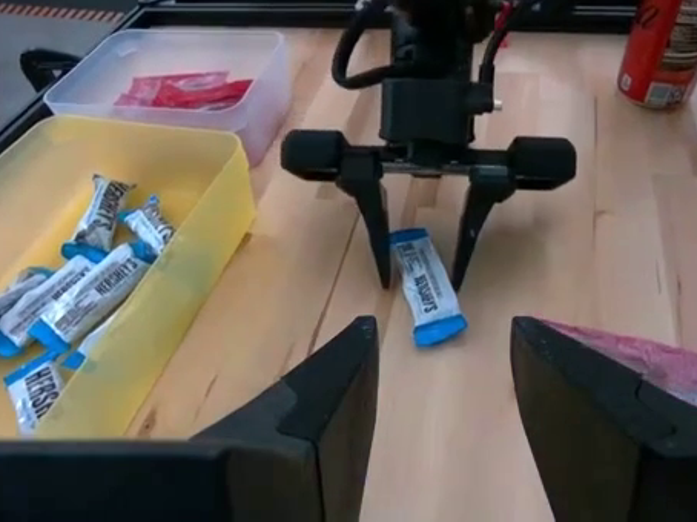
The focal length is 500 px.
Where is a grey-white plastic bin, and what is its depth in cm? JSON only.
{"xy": [135, 52], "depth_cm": 49.7}
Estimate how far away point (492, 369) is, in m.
0.30
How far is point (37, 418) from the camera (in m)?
0.29
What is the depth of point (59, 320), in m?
0.33
